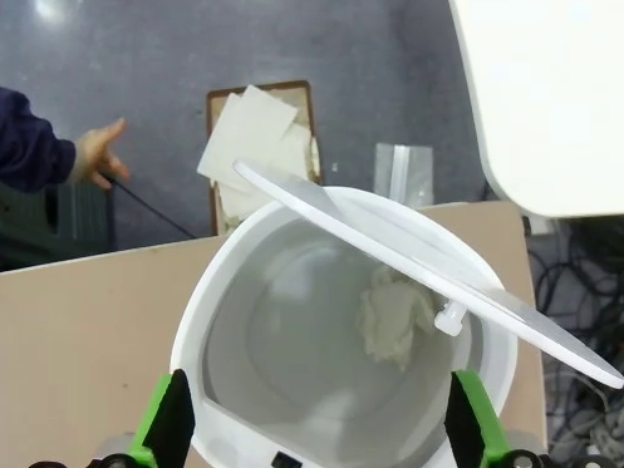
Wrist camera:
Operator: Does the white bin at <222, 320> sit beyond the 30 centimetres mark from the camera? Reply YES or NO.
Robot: NO.
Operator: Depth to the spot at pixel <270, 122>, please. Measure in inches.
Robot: 40.7 inches.
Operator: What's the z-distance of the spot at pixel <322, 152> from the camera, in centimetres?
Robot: 120.9 centimetres.
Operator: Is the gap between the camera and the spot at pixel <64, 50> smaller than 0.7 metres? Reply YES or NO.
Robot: NO.
